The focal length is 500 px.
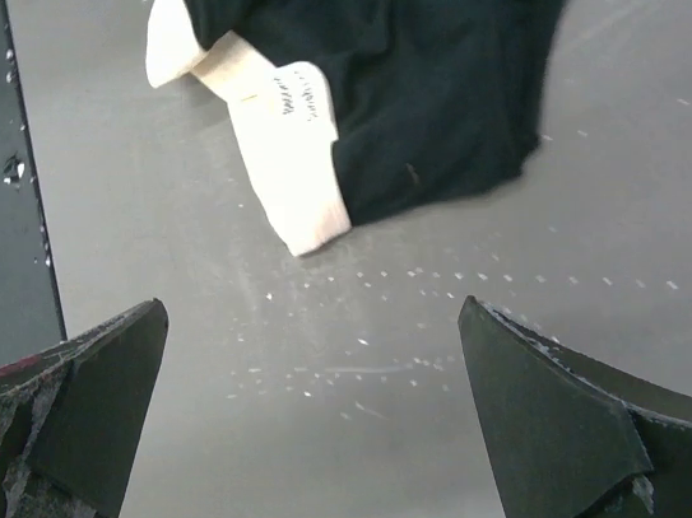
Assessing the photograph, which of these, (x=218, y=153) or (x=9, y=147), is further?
(x=9, y=147)

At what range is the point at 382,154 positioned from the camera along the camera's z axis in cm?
26.5

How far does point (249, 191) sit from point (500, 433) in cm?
20.5

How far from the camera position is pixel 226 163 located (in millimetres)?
289

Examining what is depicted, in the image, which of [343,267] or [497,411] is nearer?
[497,411]

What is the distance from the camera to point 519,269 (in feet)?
0.834

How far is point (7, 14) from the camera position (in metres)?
0.330

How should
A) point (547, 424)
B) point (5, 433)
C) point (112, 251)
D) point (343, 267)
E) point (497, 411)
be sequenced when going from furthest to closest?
point (112, 251), point (343, 267), point (497, 411), point (547, 424), point (5, 433)

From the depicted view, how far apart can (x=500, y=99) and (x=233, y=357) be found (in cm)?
19.7

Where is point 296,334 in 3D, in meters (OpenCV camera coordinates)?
(-0.027, 0.041, 0.274)

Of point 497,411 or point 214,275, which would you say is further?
point 214,275

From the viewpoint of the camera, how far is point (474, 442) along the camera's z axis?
0.826 feet

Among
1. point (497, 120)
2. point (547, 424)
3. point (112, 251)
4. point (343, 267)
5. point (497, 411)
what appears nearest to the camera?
point (547, 424)

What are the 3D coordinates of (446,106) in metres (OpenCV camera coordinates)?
(0.052, -0.079, 0.258)

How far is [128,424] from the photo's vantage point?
4.70 inches

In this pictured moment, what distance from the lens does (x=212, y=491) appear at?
0.903ft

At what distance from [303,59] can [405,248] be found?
12.3cm

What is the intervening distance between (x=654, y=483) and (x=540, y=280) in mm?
194

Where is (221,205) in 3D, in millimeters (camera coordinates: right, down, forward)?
(-73, -31, 288)

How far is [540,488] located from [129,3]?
13.71 inches

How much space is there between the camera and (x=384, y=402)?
0.262m

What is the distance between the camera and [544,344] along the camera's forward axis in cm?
11.1

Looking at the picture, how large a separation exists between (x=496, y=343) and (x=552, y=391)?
29mm
